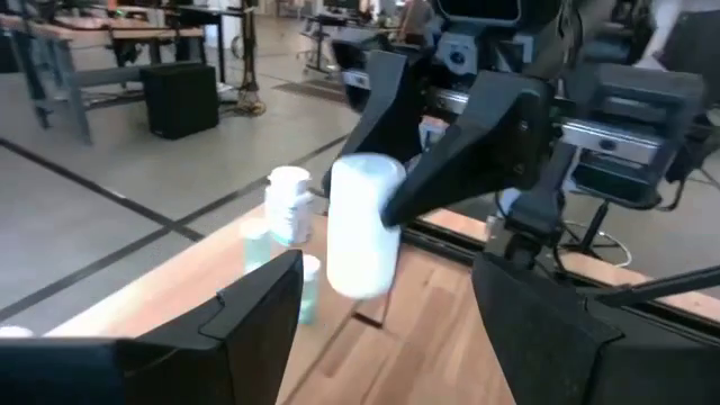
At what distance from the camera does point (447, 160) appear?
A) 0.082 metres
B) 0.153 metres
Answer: B)
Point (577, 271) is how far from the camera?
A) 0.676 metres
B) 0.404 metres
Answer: A)
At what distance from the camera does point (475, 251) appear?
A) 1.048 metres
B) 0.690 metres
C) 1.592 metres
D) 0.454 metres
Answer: B)
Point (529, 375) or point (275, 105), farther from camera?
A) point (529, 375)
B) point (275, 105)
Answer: B)
